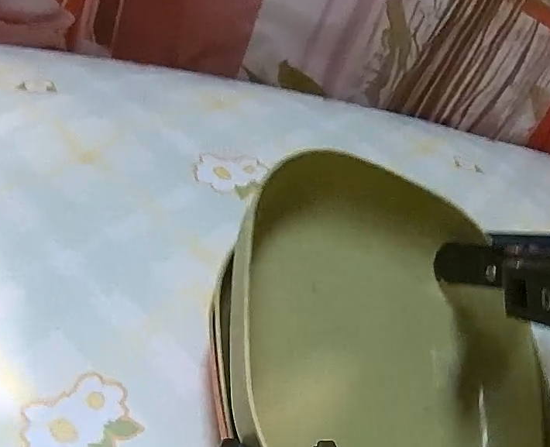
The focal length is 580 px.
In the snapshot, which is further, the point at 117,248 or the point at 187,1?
the point at 187,1

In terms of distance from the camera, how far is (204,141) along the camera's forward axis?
34.3 cm

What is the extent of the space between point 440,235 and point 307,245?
66mm

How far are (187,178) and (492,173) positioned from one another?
0.24 meters

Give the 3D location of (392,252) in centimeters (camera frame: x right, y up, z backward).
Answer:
(4.9, -1.1, -24.0)

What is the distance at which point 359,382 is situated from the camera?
0.20 meters

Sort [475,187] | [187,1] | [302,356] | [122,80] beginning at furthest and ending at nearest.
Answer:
1. [187,1]
2. [475,187]
3. [122,80]
4. [302,356]

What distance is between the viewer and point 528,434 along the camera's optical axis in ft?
0.67

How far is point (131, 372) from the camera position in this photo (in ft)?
0.72

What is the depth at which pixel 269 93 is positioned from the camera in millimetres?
413

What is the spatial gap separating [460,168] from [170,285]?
9.97 inches

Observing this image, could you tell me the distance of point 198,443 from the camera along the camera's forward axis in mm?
207

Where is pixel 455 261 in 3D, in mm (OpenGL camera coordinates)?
(75, -14, -233)

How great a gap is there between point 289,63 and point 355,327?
1.073 feet

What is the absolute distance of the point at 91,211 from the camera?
0.28 meters

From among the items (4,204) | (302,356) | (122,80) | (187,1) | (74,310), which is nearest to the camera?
(302,356)

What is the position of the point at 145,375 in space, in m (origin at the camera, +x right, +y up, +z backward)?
(-0.052, -0.059, -0.221)

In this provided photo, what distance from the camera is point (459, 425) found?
21.1cm

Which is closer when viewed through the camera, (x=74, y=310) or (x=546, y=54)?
(x=74, y=310)

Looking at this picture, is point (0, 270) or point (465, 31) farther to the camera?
point (465, 31)

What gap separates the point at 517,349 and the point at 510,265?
58 mm

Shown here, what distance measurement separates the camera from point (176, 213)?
0.29 meters

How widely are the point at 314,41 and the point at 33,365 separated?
0.36 m
